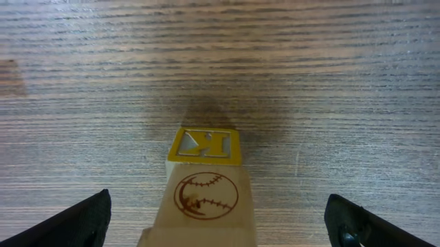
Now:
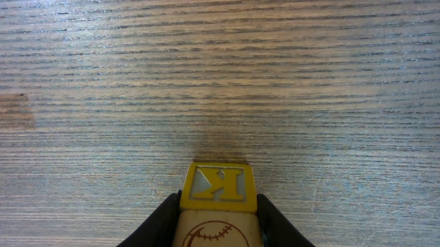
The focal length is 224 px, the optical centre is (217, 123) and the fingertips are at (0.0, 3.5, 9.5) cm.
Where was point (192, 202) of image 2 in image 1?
[179, 158]
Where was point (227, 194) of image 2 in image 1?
[213, 152]
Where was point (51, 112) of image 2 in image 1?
[41, 78]
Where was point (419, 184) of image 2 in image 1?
[395, 146]
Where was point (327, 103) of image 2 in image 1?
[306, 66]
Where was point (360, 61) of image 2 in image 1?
[337, 23]
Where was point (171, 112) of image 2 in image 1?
[158, 77]
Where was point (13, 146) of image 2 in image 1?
[5, 114]
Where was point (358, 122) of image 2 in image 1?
[336, 85]
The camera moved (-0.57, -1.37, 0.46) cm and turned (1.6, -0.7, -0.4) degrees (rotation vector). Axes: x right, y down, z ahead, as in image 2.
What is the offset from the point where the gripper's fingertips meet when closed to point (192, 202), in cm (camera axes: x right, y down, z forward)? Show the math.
In image 1: (179, 158)
Lens distortion: small
Without the rotation = (179, 158) rotated by (-1.6, 0.7, 0.4) degrees = (181, 164)
Disparity in y = 164 − 202 = -38 px
Pixels from centre = 164 − 123 = 41 px
Depth = (focal length × move down − pixels from centre × move ahead) / disparity = (224 × (-1.37) − 41 × 0.46) / (-38) = (-306.88 − 18.86) / (-38) = -325.74 / (-38) = 8.6 cm
Right of the camera = (x − centre x) × depth / focal length = (192 − 217) × 8.6 / 224 = -1.0 cm
Down from the camera = (y − centre y) × depth / focal length = (202 − 123) × 8.6 / 224 = 3.0 cm
From the fingertips = (right, down, depth) − fingertips = (-1.0, 3.0, 8.6) − (0.0, 3.5, 9.5) = (-1.0, -0.5, -0.9) cm
Would closing now pinch that exact spot? yes
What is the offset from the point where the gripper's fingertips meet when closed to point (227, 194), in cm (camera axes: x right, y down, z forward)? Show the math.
In image 1: (213, 152)
Lens distortion: small
Without the rotation = (213, 152) rotated by (-1.6, 0.7, 0.4) degrees = (216, 158)
Disparity in y = 158 − 194 = -36 px
Pixels from centre = 158 − 123 = 35 px
Depth = (focal length × move down − pixels from centre × move ahead) / disparity = (224 × (-1.37) − 35 × 0.46) / (-36) = (-306.88 − 16.1) / (-36) = -322.98 / (-36) = 9.0 cm
Right of the camera = (x − centre x) × depth / focal length = (227 − 217) × 9.0 / 224 = 0.4 cm
Down from the camera = (y − centre y) × depth / focal length = (194 − 123) × 9.0 / 224 = 2.9 cm
From the fingertips = (right, down, depth) − fingertips = (0.4, 2.9, 9.0) − (0.0, 3.5, 9.5) = (0.4, -0.6, -0.5) cm
Would closing now pinch that exact spot? yes
